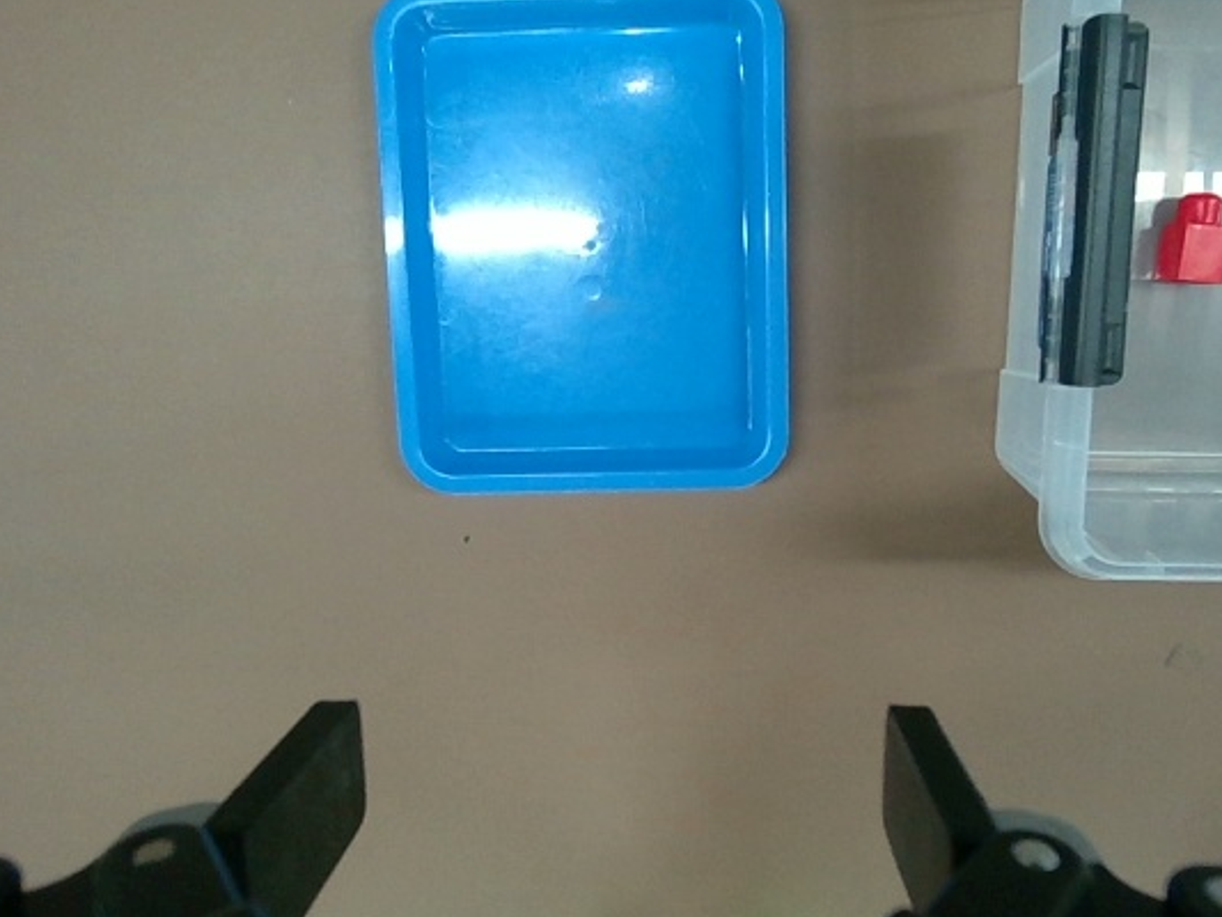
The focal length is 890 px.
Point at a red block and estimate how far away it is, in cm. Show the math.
Pixel: (1193, 241)
Edges: (1193, 193), (1193, 283)
Apparent size = 283 - 193 = 90 px
Actual size ≈ 5.7 cm
Distance from the camera = focal length · actual size / apparent size = 890 · 5.7 / 90 = 56.4 cm
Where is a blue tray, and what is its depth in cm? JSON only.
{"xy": [585, 237], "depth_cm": 61.1}
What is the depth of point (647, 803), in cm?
67.2
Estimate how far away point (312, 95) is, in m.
0.599
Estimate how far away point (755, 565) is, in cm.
64.2
